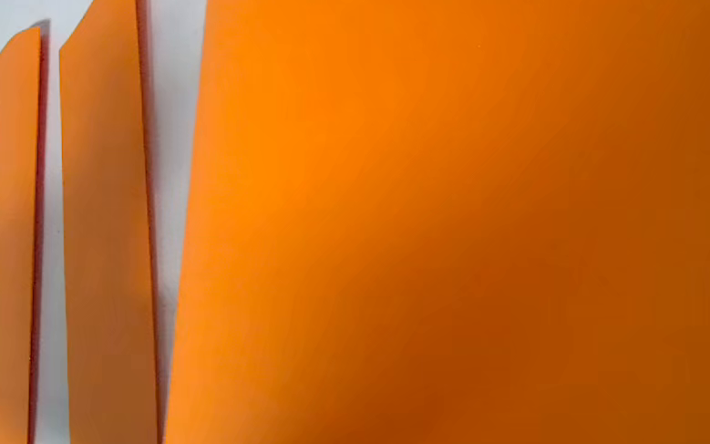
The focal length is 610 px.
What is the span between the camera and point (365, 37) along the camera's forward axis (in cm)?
8.1

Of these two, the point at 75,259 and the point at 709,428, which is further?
the point at 75,259

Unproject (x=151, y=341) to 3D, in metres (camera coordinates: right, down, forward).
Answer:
(-0.080, 0.045, 0.241)

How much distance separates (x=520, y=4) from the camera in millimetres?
83

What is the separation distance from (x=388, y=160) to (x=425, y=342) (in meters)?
0.023

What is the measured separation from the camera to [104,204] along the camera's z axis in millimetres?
283

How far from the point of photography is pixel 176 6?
0.814ft

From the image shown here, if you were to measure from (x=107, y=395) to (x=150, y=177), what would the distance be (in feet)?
0.313

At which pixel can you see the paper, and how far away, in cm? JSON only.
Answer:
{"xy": [436, 246], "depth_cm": 8.1}

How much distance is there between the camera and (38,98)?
14.19 inches

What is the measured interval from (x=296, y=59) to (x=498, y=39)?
1.02 inches

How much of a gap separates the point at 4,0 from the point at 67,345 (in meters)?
0.241

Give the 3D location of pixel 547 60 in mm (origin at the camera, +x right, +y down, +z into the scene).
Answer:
(25, -19, 84)

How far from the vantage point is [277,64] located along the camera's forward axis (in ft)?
0.272

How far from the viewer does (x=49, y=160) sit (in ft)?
1.128

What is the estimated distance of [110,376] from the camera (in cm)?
27.0
